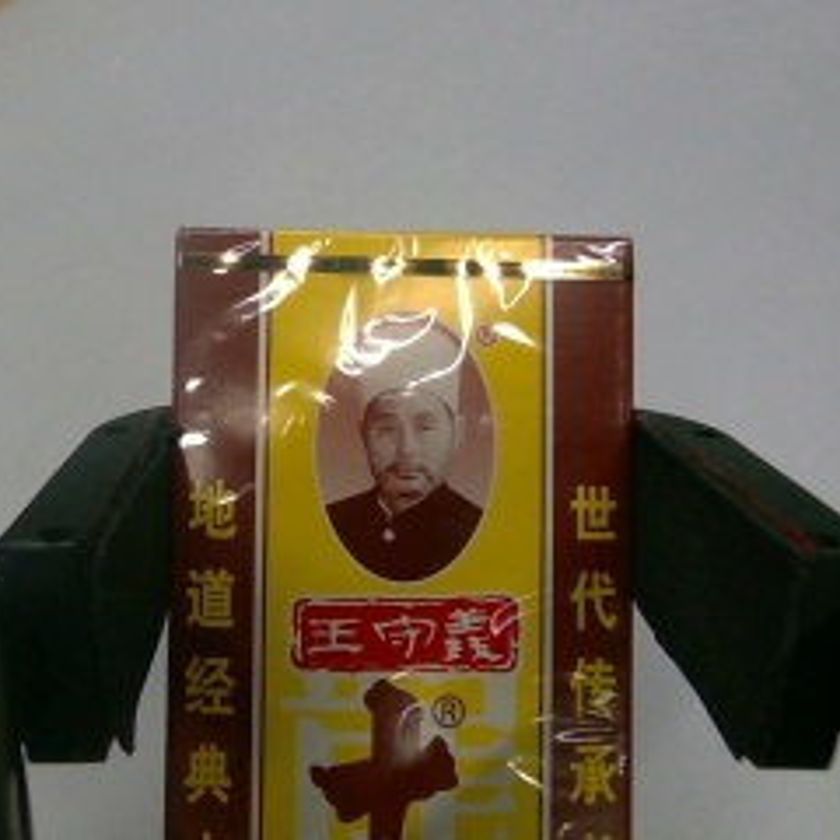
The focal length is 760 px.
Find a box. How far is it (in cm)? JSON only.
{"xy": [400, 397], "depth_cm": 8.9}
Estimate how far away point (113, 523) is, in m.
0.072
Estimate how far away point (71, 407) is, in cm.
20.2
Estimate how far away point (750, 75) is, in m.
0.249
